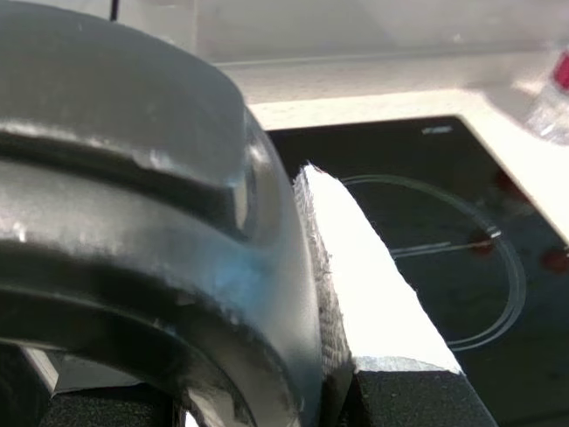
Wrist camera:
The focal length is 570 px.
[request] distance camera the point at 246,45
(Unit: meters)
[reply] 0.596 meters
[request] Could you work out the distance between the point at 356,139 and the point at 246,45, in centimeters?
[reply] 15.1 centimeters
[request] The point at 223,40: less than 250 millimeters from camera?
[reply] no
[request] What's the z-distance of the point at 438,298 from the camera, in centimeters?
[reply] 48.7 centimeters
